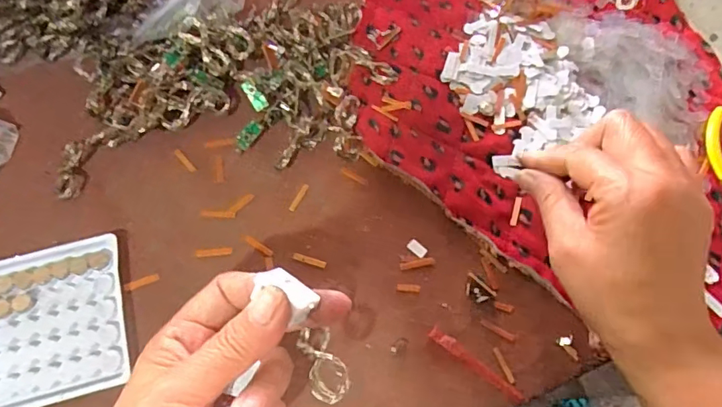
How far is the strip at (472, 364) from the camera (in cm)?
30.0
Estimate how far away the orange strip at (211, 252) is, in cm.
32.7
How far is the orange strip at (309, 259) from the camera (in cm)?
32.6
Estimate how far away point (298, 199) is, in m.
0.340
